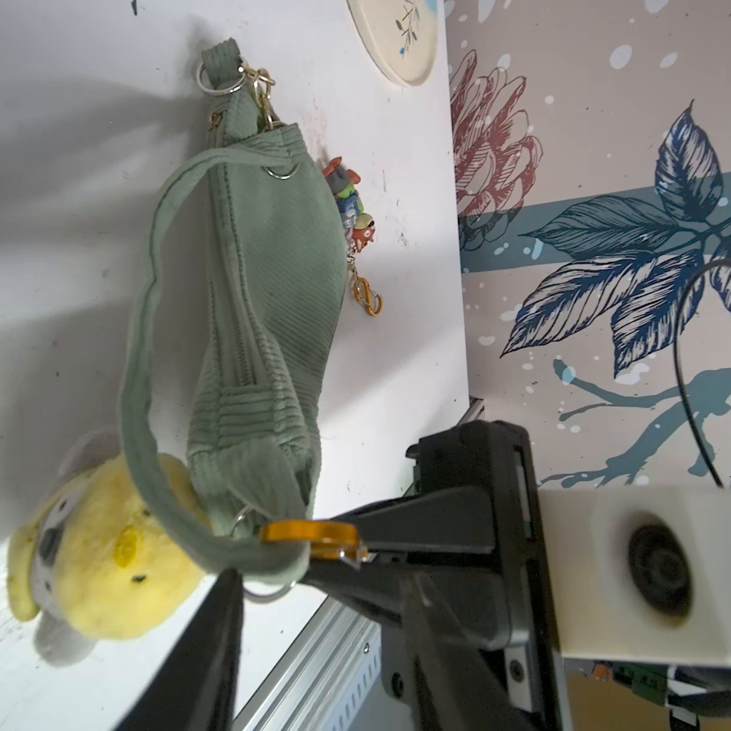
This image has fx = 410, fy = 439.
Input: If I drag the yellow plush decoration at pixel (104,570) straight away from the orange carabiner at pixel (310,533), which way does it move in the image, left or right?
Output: left
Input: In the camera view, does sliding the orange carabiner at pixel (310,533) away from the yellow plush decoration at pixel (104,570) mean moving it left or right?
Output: right
